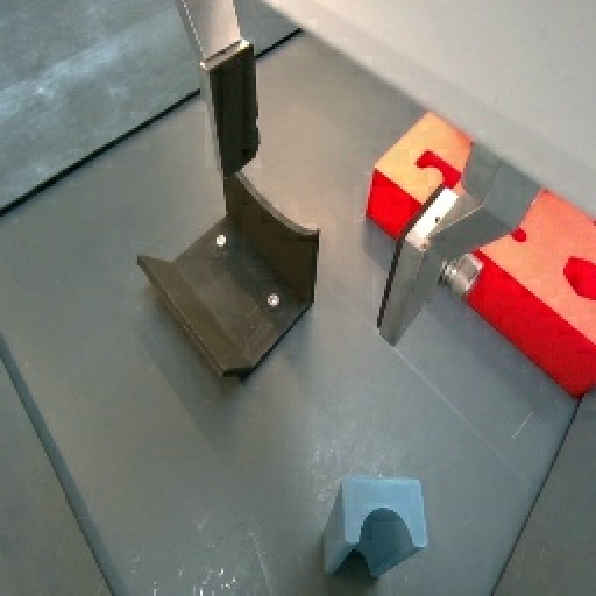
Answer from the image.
pixel of the board: (543, 285)
